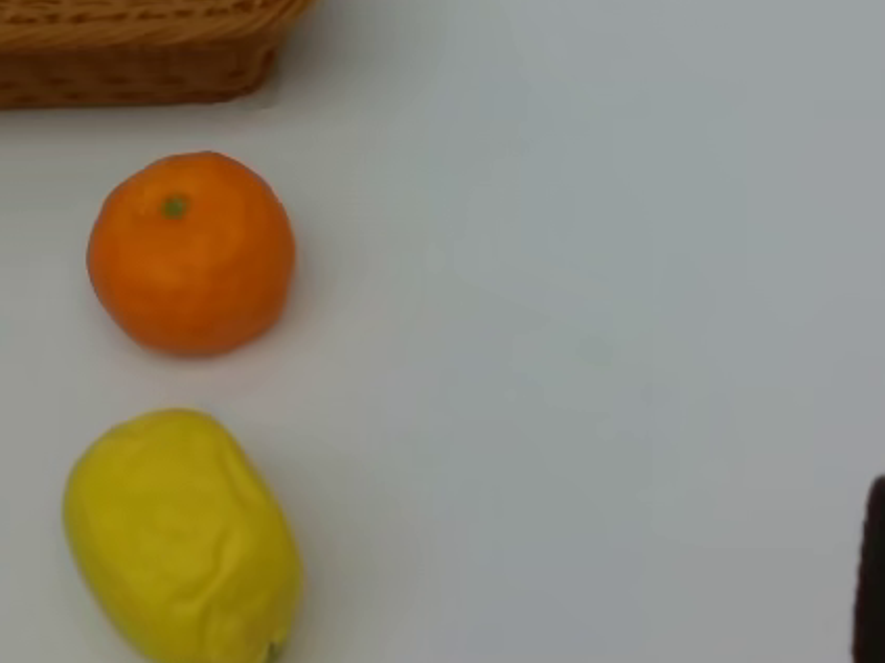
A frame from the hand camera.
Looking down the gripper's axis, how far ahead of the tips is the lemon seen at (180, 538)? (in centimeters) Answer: 18.9 cm
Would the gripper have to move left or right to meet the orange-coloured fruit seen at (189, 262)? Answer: left
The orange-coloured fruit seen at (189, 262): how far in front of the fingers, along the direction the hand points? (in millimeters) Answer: 280 mm
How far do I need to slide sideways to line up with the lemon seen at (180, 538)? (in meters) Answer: left 0.048 m
